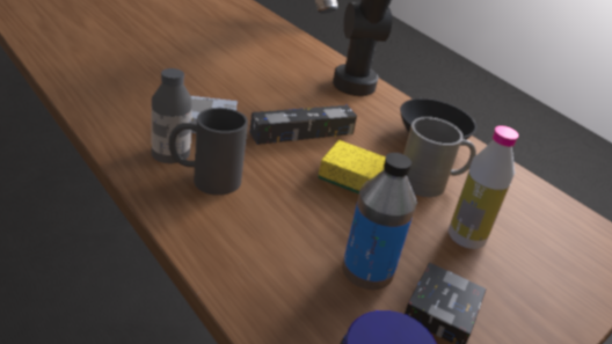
Question: Which one is less deep in the scene, the sponge at (x=349, y=166) or the bottle at (x=380, y=225)?
Answer: The bottle.

Question: Which one is less deep in the scene, the box at (x=301, y=124) or point (x=416, y=228)?
Answer: Point (x=416, y=228).

Question: Which one is less deep in the scene, point (x=408, y=320) or point (x=29, y=264)?
Answer: Point (x=408, y=320).

Question: Which one is less deep in the scene, point (x=460, y=199) or point (x=46, y=57)?
Answer: Point (x=460, y=199).

Question: Which one is less deep in the scene, point (x=584, y=213) or point (x=266, y=50)?
Answer: Point (x=584, y=213).

Question: Please compute the straight-line distance between point (x=416, y=228) and the box at (x=301, y=124). A rough figure will do.
Answer: 27 cm.

Question: Could you work out the distance between the sponge at (x=349, y=166) and the bottle at (x=380, y=225)? A rough figure will do.
Answer: 22 cm.

